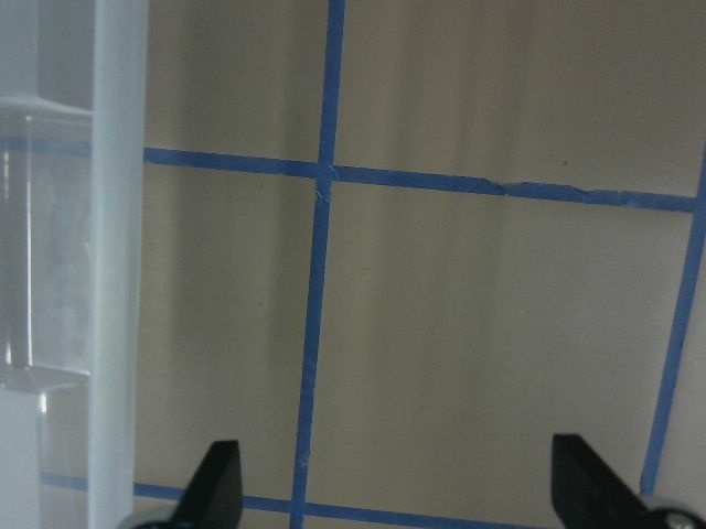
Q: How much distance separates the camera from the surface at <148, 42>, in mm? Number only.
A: 320
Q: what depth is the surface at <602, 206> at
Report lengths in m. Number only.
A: 0.322
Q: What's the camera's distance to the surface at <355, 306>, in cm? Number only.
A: 34.2
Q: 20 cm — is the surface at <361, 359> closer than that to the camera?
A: Nope
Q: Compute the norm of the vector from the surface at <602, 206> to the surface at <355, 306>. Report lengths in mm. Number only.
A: 169
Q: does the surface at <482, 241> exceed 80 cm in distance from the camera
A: Nope
